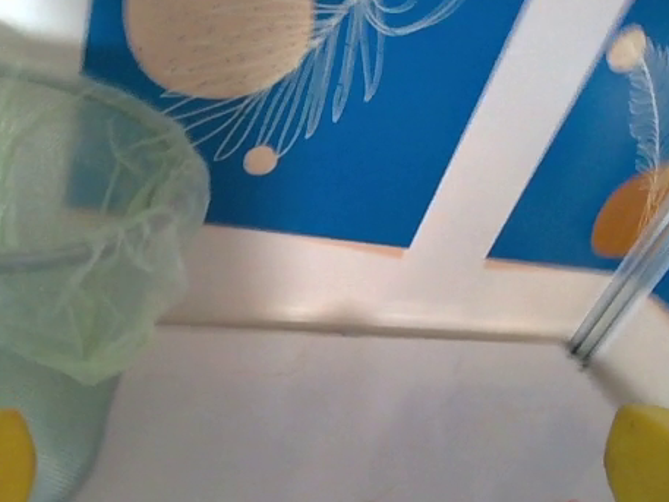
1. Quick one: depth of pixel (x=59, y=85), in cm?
44.4 centimeters.
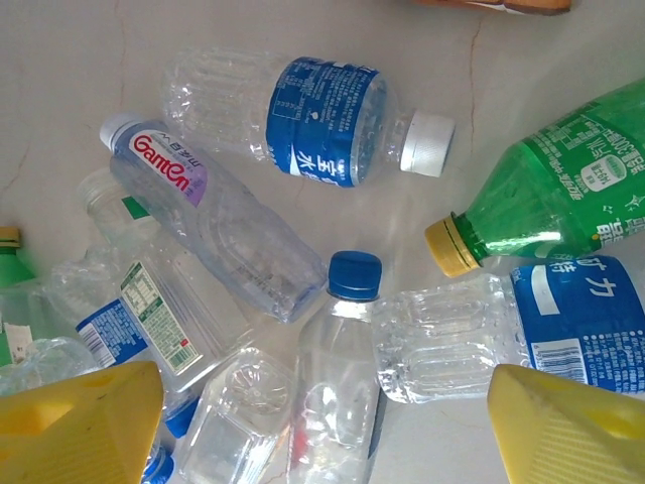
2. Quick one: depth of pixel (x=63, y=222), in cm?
35.3 centimeters.
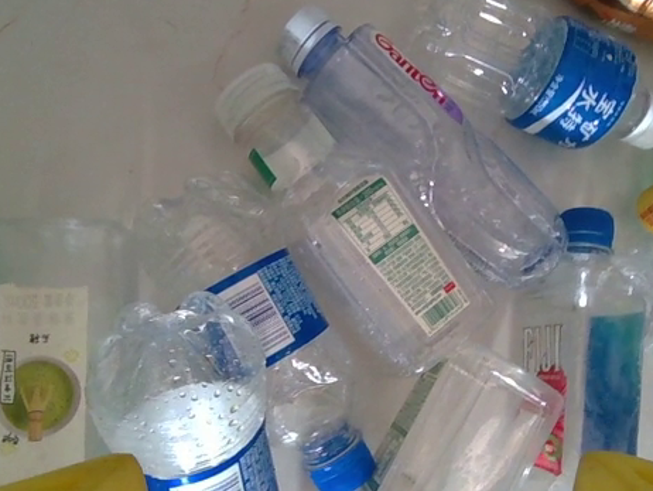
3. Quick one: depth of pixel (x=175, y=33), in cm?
30.9 centimeters.
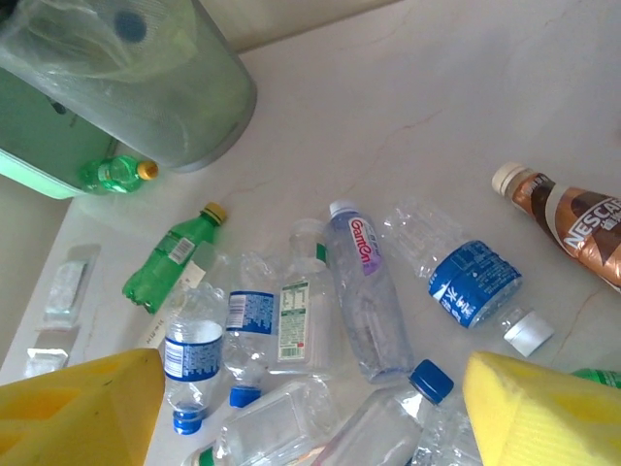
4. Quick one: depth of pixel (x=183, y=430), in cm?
39.9 centimeters.
